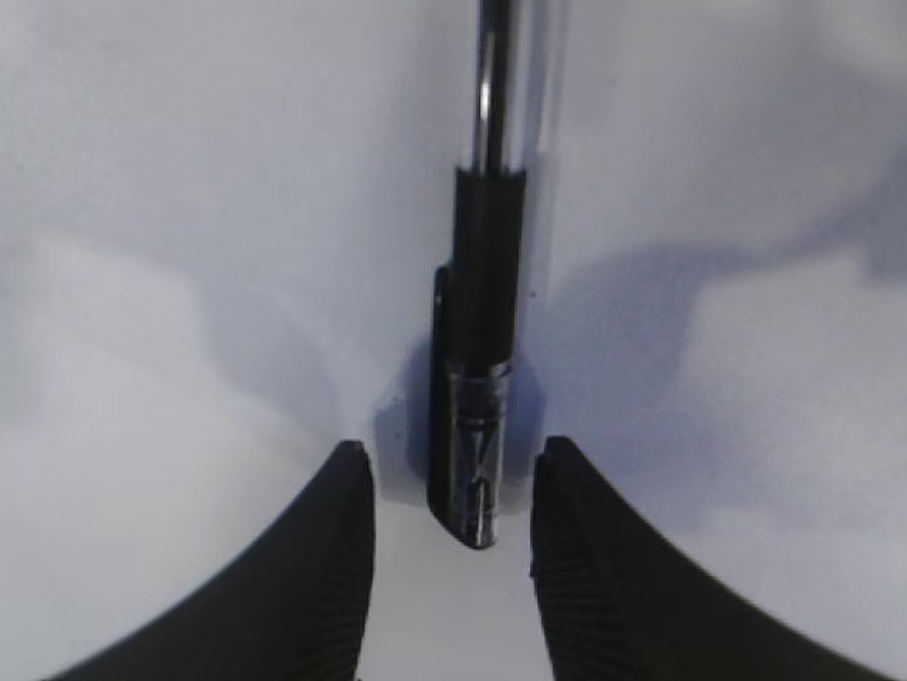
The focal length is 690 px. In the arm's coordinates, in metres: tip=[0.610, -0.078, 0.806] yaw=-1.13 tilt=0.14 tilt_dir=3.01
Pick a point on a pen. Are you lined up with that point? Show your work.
Pen: pixel (474, 322)
Where the gripper would land: (449, 459)
Gap right in the image: about 0.003 m
Gap up in the image: about 0.028 m
Image right, in the arm's axes = (cos(yaw), sin(yaw)) = (cos(-1.13), sin(-1.13)) = (0.427, -0.904)
Image up, in the arm's axes = (-sin(yaw), cos(yaw)) = (0.904, 0.427)
Move = gap right * image right + gap up * image up = 0.003 * (0.427, -0.904) + 0.028 * (0.904, 0.427) = (0.027, 0.009) m
Goal = tip + move = (0.610, -0.078) + (0.027, 0.009) = (0.637, -0.069) m
Distance to move = sqrt(0.027^2 + 0.009^2) = 0.028 m
Lined up (within 0.02 m)? 0.028 >= 0.02, so no
